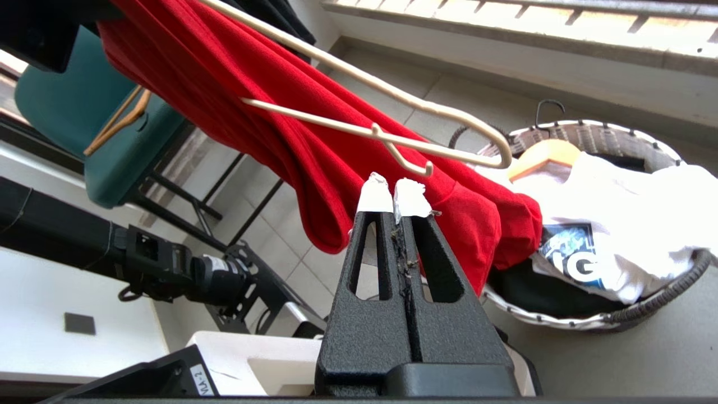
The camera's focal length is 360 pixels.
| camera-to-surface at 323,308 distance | 47.2 inches |
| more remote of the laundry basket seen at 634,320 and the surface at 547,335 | The surface at 547,335 |
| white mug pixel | No white mug in this image |
